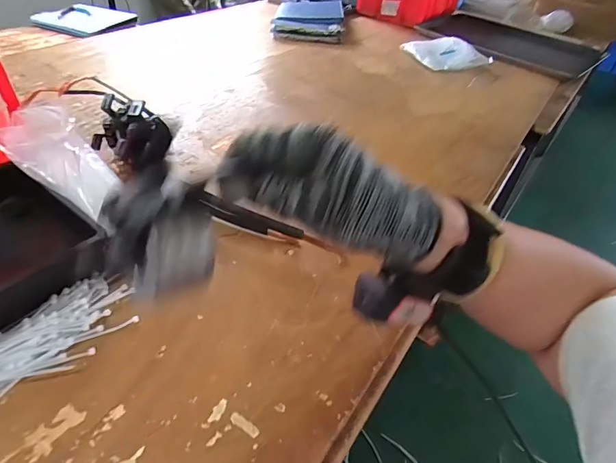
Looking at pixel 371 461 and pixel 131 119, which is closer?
pixel 131 119

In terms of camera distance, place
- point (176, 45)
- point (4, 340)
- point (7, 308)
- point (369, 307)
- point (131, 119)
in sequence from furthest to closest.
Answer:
point (176, 45) → point (131, 119) → point (7, 308) → point (4, 340) → point (369, 307)

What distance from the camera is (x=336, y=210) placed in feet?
0.716

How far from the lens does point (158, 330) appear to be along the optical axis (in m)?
0.456

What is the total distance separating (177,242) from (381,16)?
155.2cm

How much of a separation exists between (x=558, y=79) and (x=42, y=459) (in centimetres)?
134.3

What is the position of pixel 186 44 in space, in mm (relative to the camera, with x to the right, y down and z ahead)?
(-378, -580, 1212)

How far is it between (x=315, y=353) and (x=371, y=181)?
0.288 metres

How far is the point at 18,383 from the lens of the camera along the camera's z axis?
39.6 cm

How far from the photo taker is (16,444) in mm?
358

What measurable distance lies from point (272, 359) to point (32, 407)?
239mm

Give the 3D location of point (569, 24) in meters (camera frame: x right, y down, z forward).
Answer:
(1.033, -0.817, 1.538)

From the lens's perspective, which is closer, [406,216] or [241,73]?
[406,216]

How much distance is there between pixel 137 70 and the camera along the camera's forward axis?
102.4 cm

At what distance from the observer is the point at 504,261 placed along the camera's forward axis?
26.5cm

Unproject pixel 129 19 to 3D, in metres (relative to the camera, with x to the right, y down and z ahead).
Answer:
(-0.636, -0.753, 1.385)

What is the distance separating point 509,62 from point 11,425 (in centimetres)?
134.4

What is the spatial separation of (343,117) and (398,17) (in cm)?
84.7

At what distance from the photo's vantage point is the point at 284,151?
0.726 ft

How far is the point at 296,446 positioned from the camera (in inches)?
14.80

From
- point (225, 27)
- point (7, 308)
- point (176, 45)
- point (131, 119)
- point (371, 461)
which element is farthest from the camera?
point (225, 27)

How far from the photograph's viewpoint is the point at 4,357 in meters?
0.409

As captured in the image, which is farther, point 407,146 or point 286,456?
point 407,146
